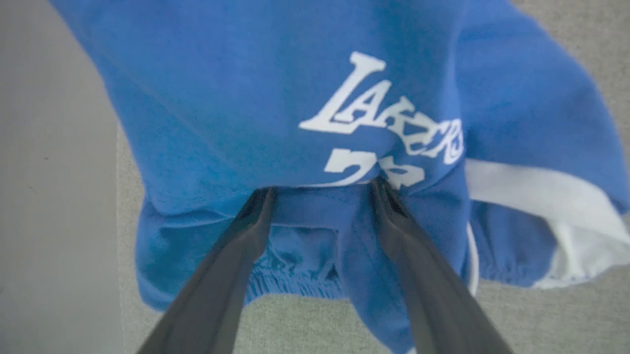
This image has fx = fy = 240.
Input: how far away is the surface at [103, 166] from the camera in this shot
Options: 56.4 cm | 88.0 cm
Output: 56.4 cm
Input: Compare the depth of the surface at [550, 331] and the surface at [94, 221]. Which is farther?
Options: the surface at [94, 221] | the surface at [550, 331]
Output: the surface at [94, 221]
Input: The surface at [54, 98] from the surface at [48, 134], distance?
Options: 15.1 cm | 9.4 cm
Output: 9.4 cm
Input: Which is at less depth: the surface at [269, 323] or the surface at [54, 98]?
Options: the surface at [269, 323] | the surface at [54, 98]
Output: the surface at [269, 323]
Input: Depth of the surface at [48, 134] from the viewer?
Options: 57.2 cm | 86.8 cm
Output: 57.2 cm
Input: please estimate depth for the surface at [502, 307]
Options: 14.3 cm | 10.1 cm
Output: 10.1 cm
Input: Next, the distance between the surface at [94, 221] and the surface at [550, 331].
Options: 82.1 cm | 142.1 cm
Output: 82.1 cm
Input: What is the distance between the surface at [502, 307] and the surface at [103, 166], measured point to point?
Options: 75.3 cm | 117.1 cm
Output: 75.3 cm
